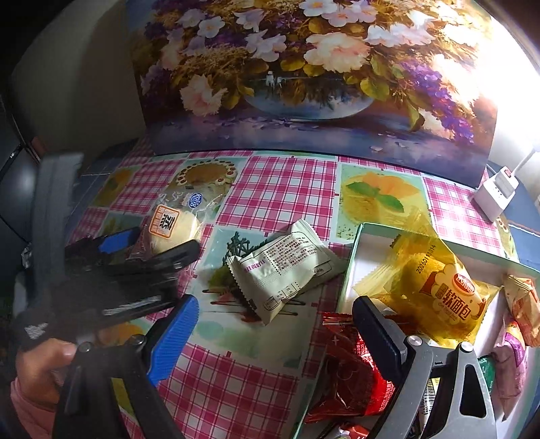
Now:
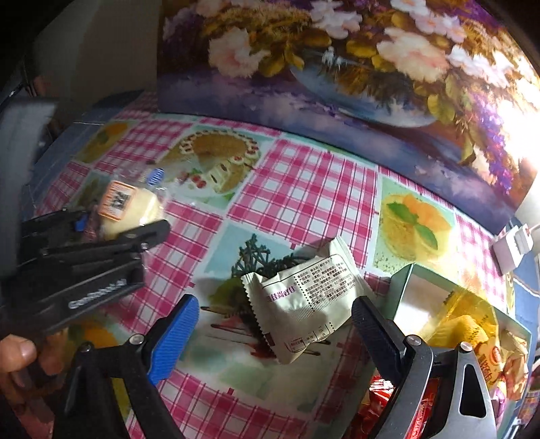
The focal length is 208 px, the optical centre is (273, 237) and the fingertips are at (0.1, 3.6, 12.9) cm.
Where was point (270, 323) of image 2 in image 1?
[250, 290]
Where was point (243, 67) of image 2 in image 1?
[211, 106]
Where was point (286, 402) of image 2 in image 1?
[274, 358]
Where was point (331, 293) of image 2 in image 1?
[294, 260]
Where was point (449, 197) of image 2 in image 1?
[413, 165]
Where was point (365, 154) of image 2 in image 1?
[323, 150]
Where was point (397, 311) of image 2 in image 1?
[351, 265]
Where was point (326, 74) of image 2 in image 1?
[272, 94]
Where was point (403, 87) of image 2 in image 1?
[336, 83]
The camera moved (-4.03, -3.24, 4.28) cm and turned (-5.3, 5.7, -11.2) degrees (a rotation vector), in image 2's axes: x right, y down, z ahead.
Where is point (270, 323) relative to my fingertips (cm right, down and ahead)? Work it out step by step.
Same point in image 1: (250, 290)
Lens distortion: small
With the camera's turn undone = (250, 290) rotated by (5.3, -5.7, 11.2) degrees = (221, 263)
Shift in y = 263 - 323 = -60 px
Pixels from centre = 263 - 237 = 26 px
Depth = (focal length * move down - pixels from centre * move ahead) / shift = (208 * (-3.24) - 26 * 4.28) / (-60) = (-673.92 - 111.28) / (-60) = -785.2 / (-60) = 13.1 cm
Right of the camera ~ -0.2 cm
Down from the camera ~ 5.7 cm
From the fingertips = (right, down, depth) - fingertips = (-0.2, 5.7, 13.1) - (0.1, 3.6, 12.9) = (-0.3, 2.1, 0.2) cm
Between the fingers? no
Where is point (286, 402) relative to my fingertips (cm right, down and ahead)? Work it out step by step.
Same point in image 1: (274, 358)
Lens distortion: too large to triangulate
Depth by eye ~ 10.9 cm
Right of the camera ~ 0.9 cm
Down from the camera ~ 11.2 cm
From the fingertips = (right, down, depth) - fingertips = (0.9, 11.2, 10.9) - (0.1, 3.6, 12.9) = (0.8, 7.6, -2.0) cm
Between the fingers? no
